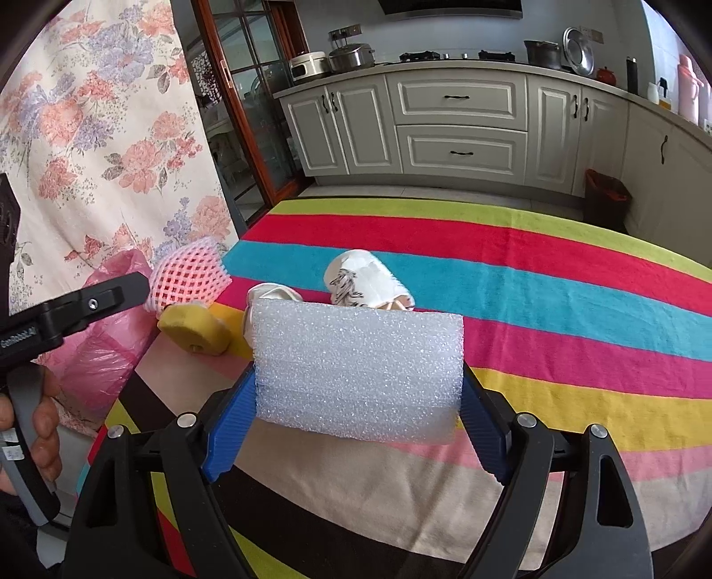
pixel [428, 160] depth value - 142.3 centimeters
camera depth of pixel [449, 370] - 9.5 centimeters
pixel [365, 258] distance from lens - 20.3 centimeters
greater camera distance (pixel [563, 374], pixel [572, 201]) - Pixel [572, 201]
